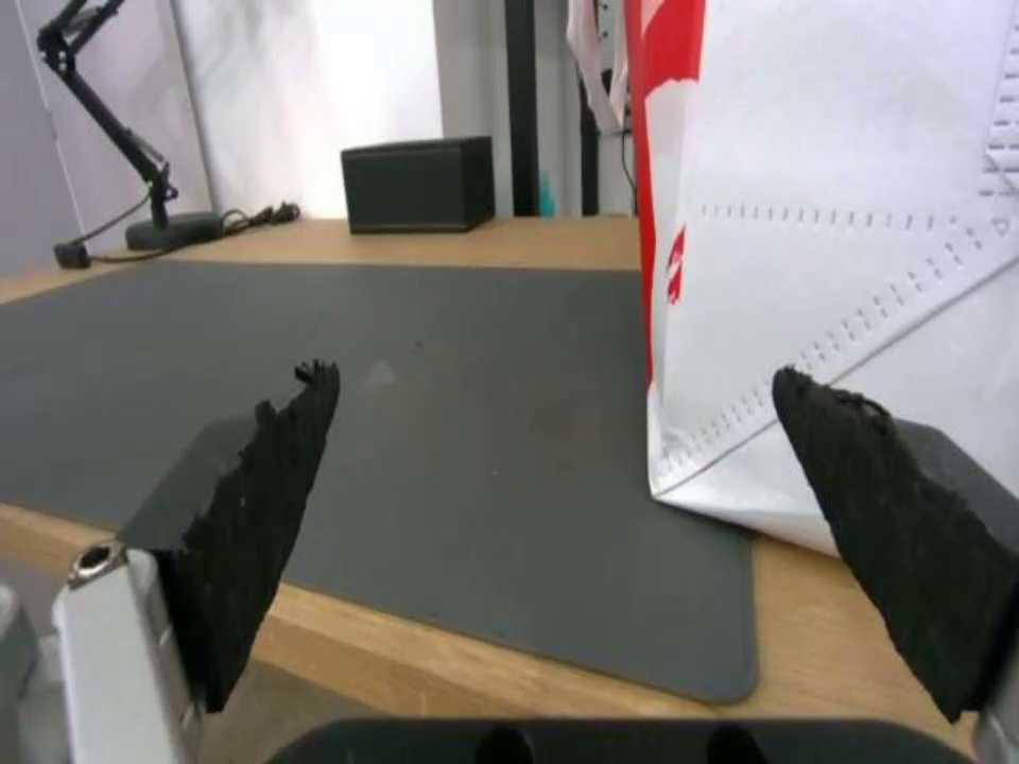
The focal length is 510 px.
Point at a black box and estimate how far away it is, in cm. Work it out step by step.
Position in the image: (419, 184)
Endpoints: (346, 193), (493, 182)
Apparent size = √((493 − 346)² + (193 − 182)²) = 147 px
Actual size ≈ 23.0 cm
Distance from the camera = focal length × actual size ÷ apparent size = 510 × 23.0 ÷ 147 = 79.8 cm
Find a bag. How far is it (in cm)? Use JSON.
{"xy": [826, 150], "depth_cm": 17.7}
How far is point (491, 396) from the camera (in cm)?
35.1
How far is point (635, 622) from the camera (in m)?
0.191
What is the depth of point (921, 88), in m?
0.158
